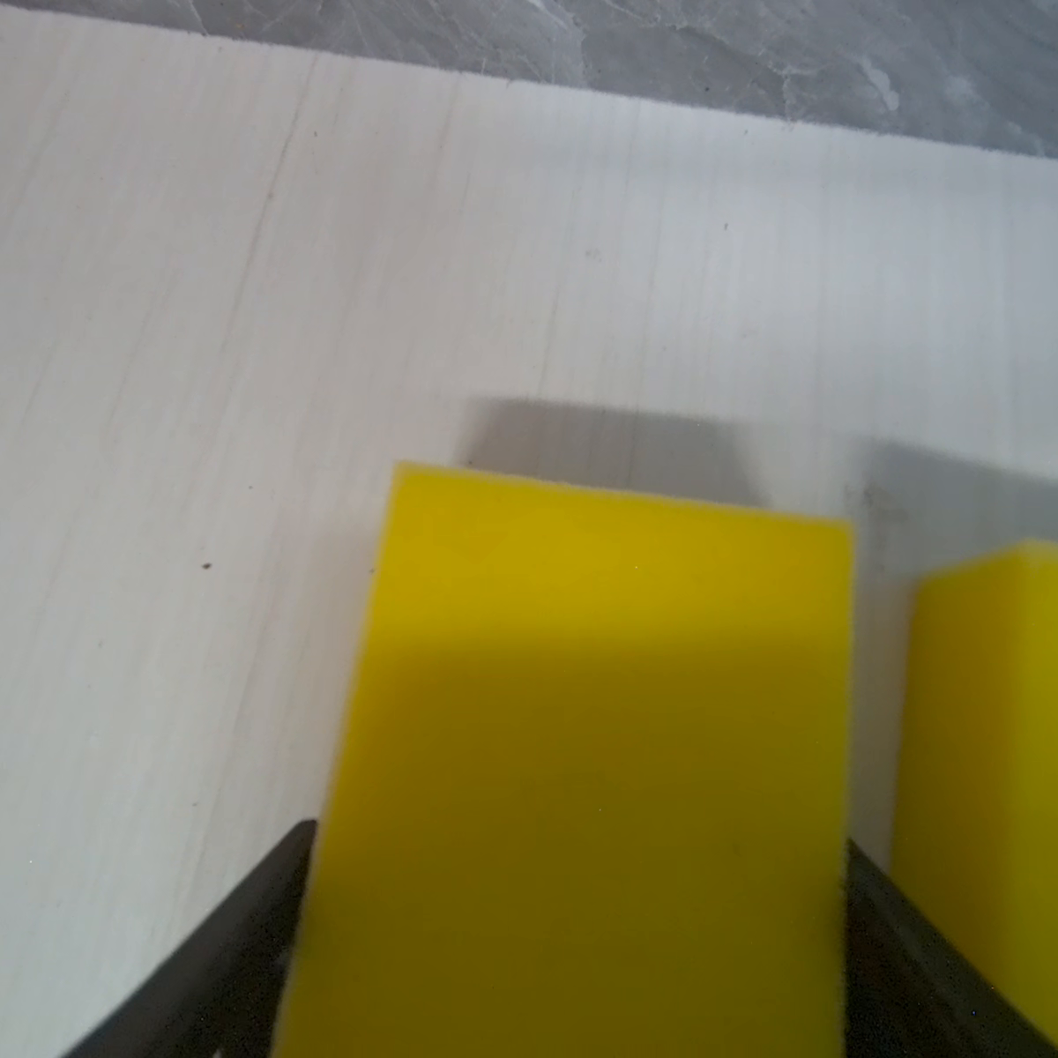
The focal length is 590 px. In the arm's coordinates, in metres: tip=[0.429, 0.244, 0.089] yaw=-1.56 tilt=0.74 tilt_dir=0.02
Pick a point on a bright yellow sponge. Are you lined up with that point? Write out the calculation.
Bright yellow sponge: pixel (599, 688)
Spot straight below the gripper: (566, 850)
Offset right in the image ≈ 0.004 m
Offset up in the image ≈ 0.023 m
Image right, in the arm's axes = (cos(yaw), sin(yaw)) = (cos(-1.56), sin(-1.56)) = (0.011, -1.000)
Image up, in the arm's axes = (-sin(yaw), cos(yaw)) = (1.000, 0.011)
Move = offset right × image right + offset up × image up = 0.004 × (0.011, -1.000) + 0.023 × (1.000, 0.011) = (0.023, -0.004) m
Target = tip + move = (0.429, 0.244) + (0.023, -0.004) = (0.452, 0.240) m
Length of the move = √(0.023² + (-0.004)²) = 0.023 m
Lined up (within 0.02 m)? 0.023 ≥ 0.02, so no
